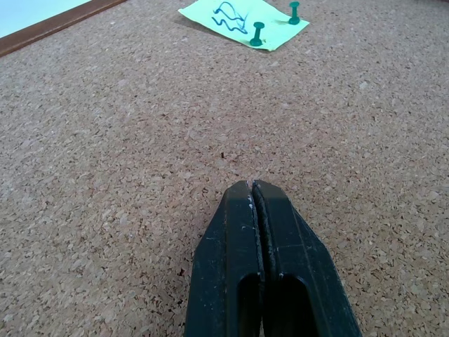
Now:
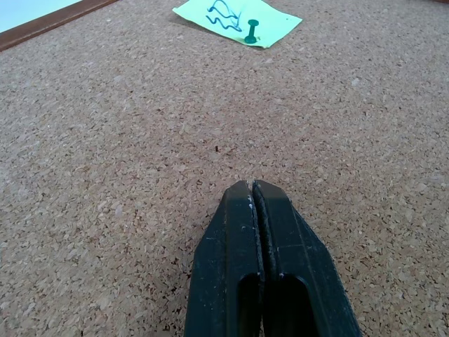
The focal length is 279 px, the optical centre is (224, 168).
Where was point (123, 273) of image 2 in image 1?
[128, 285]
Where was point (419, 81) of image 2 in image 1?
[428, 84]
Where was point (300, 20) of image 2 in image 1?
[307, 22]
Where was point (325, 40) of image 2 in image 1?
[332, 42]
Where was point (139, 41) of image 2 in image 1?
[144, 43]
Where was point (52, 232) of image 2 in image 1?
[56, 241]
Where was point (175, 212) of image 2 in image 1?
[181, 221]
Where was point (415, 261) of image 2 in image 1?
[428, 273]
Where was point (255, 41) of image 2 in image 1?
[260, 43]
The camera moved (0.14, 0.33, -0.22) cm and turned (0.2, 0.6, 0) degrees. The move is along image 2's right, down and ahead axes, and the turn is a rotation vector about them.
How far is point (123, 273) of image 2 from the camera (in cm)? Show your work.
Same point in image 1: (128, 285)
Lens distortion: small
Corrected for the turn = (128, 285) rotated by (-0.2, -0.6, 0) degrees = (125, 287)
Parallax in y = 287 - 273 = 14 px
Pixels from centre = 287 - 168 = 119 px
Depth = (focal length * move down - pixels from centre * move ahead) / parallax = (279 * 0.33 - 119 * (-0.22)) / 14 = (92.07 - (-26.18)) / 14 = 118.25 / 14 = 8.4 cm
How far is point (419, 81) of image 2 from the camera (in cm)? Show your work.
Same point in image 1: (428, 84)
Lens distortion: small
Corrected for the turn = (428, 84) rotated by (-0.2, -0.6, 0) degrees = (423, 86)
Parallax in y = 86 - 81 = 5 px, too small to triangulate
Depth by eye ~ 15.2 cm
